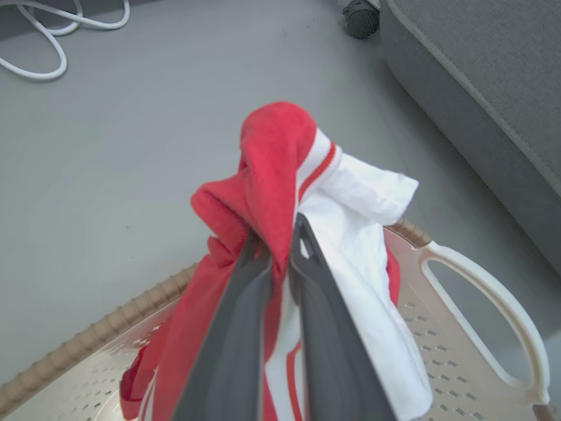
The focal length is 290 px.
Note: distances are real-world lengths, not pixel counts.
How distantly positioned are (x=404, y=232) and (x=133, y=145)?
315 millimetres

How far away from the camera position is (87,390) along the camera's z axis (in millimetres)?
187

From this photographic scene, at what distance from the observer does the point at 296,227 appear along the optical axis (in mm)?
94

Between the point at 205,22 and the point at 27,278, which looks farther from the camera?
the point at 205,22

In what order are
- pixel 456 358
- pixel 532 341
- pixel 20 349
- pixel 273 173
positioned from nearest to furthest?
pixel 273 173, pixel 532 341, pixel 456 358, pixel 20 349

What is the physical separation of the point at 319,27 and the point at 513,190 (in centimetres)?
40.3

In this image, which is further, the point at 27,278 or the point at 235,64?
the point at 235,64

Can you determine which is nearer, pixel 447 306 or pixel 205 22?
pixel 447 306

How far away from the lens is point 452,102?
1.143ft

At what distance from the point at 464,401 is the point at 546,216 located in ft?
0.785

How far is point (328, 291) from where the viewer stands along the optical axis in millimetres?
70

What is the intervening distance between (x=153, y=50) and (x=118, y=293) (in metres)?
0.331

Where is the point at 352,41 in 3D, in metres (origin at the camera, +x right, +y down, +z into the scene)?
(0.130, -0.304, 0.497)

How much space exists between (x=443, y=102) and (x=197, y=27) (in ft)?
1.237

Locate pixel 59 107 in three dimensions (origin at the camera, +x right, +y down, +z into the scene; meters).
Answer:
(-0.267, -0.124, 0.341)

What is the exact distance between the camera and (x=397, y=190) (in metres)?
0.119

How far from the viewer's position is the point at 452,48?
31.0 centimetres

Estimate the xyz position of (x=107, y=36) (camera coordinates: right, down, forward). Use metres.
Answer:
(-0.243, -0.245, 0.392)

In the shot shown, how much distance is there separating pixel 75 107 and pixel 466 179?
21.62 inches

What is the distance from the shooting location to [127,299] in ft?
0.933

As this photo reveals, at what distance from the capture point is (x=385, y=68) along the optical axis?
48.8 centimetres

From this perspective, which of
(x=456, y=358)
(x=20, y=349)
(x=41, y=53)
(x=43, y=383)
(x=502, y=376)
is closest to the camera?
(x=43, y=383)

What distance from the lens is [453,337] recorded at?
0.205m
